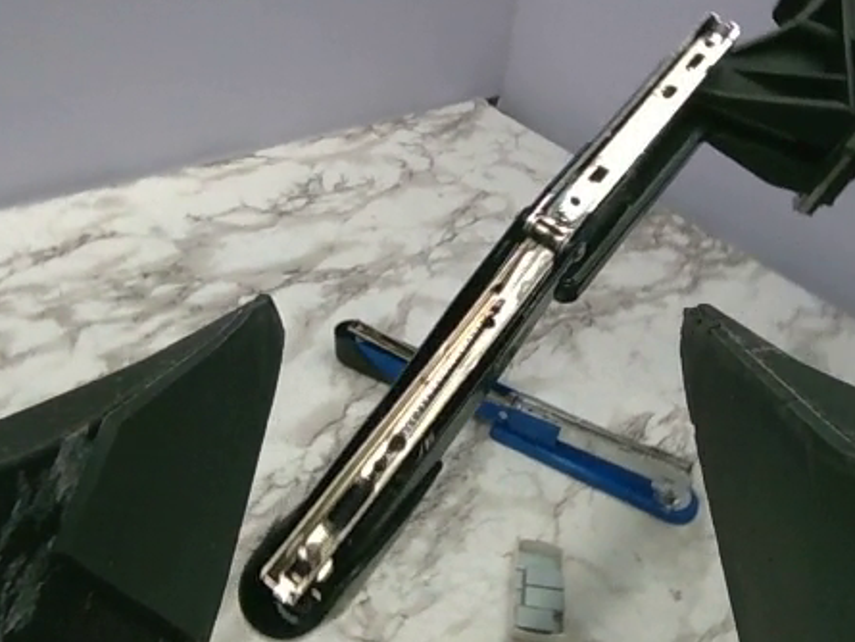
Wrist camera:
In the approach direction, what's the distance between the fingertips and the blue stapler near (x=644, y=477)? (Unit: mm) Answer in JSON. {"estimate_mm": 122}
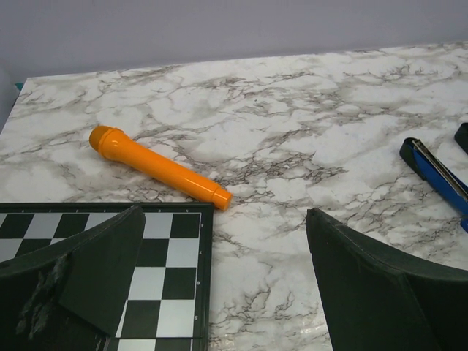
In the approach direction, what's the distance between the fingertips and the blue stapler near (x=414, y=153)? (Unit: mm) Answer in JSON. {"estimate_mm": 218}
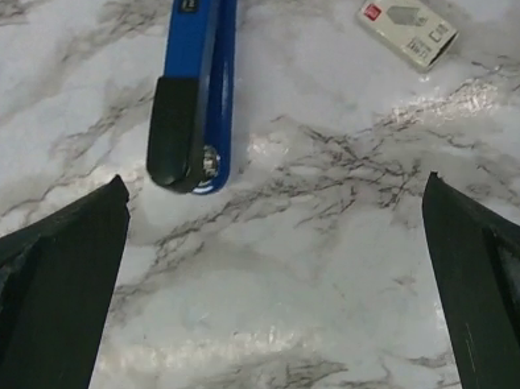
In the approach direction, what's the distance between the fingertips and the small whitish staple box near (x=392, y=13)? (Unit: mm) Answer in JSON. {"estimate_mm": 170}
